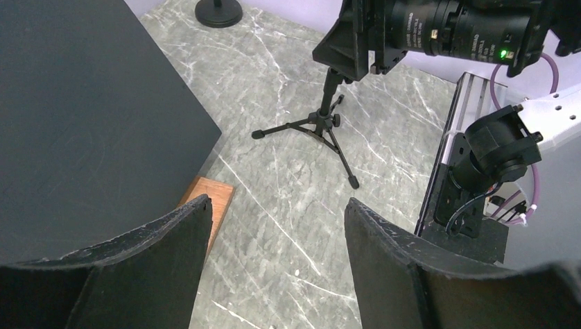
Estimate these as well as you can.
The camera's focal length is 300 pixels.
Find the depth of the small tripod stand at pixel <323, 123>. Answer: 0.497 metres
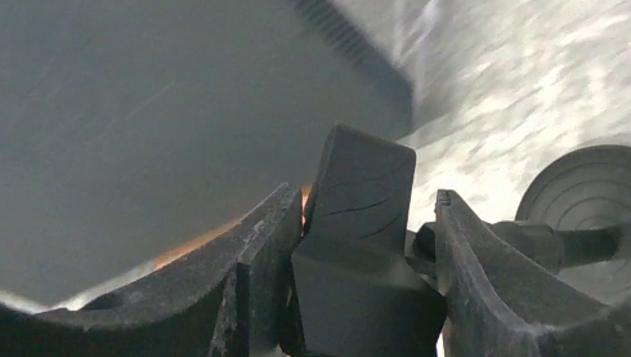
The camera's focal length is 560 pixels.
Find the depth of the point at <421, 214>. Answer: 0.379 metres
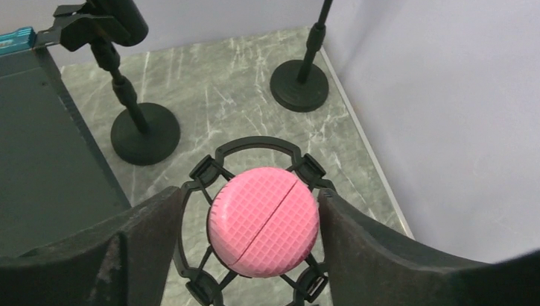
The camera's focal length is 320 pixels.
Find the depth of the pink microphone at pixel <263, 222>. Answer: 0.112 metres
